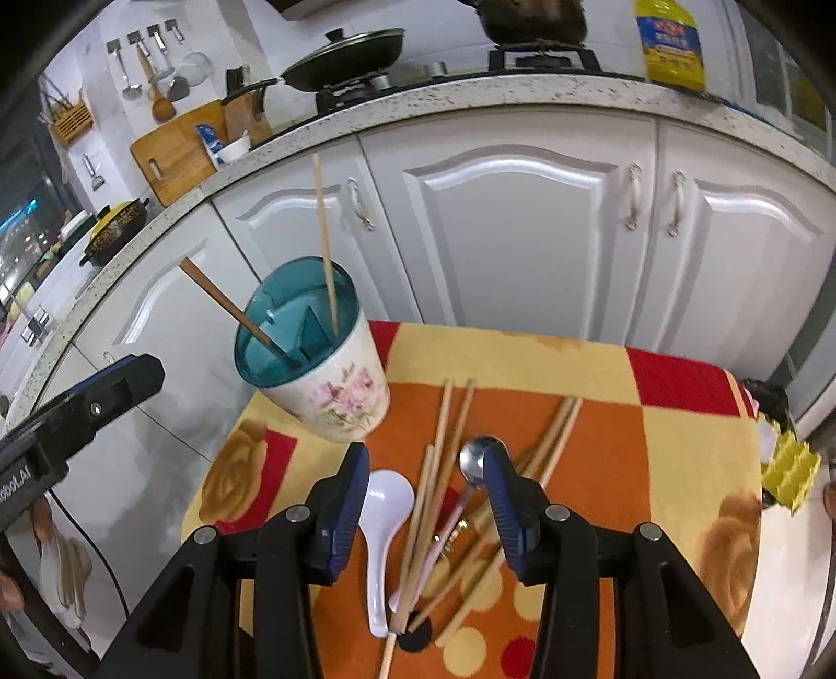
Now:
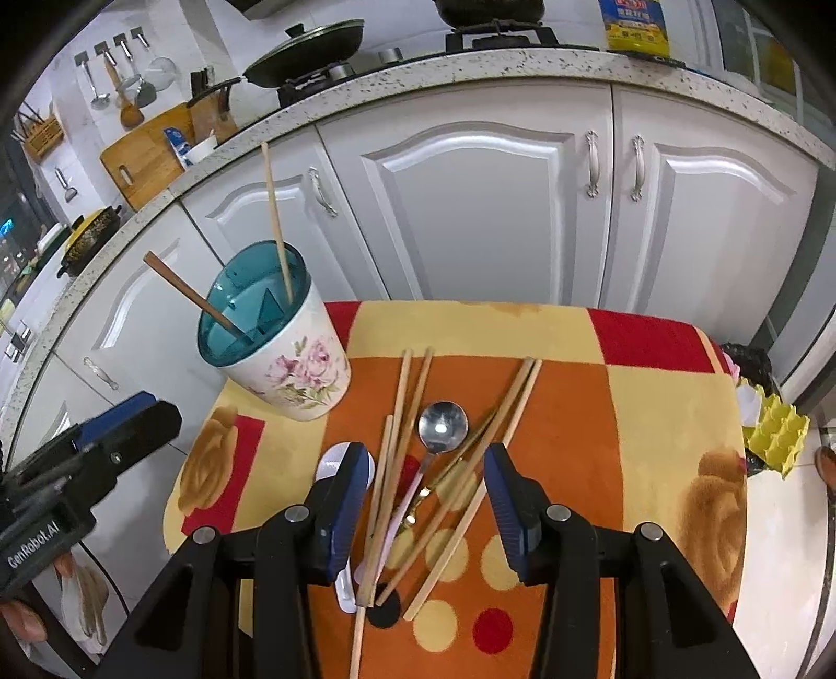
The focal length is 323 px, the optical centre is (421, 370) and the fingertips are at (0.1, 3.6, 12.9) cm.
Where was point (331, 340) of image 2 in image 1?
[375, 367]
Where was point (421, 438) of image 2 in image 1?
[463, 471]
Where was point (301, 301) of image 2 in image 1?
[350, 327]
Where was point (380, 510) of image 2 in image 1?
[418, 540]
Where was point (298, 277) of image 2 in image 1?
[346, 300]
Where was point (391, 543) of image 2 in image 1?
[428, 573]
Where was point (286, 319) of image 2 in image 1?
[334, 345]
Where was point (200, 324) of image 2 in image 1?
[237, 338]
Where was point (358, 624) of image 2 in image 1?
[388, 649]
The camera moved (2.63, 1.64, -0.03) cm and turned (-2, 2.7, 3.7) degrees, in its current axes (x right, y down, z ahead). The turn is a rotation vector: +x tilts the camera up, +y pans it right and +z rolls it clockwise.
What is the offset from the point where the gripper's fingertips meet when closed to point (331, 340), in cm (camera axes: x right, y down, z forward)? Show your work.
Match in image 1: (375, 367)
Lens distortion: too large to triangulate
Estimated depth ≈ 27.9 cm
Right of the camera ≈ -8.0 cm
Down from the camera ≈ -2.7 cm
Offset = (right, down, depth) − fingertips = (-8.0, -2.7, 27.9) − (0.1, 3.6, 12.9) = (-8.1, -6.3, 15.0) cm
Would closing now pinch that exact spot? no
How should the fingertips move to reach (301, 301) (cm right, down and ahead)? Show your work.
Match in image 1: (350, 327)
Lens distortion: too large to triangulate
Estimated depth ≈ 22.8 cm
Right of the camera ≈ -9.0 cm
Down from the camera ≈ -5.2 cm
Offset = (right, down, depth) − fingertips = (-9.0, -5.2, 22.8) − (0.1, 3.6, 12.9) = (-9.1, -8.8, 9.9) cm
Would closing now pinch that exact spot? no
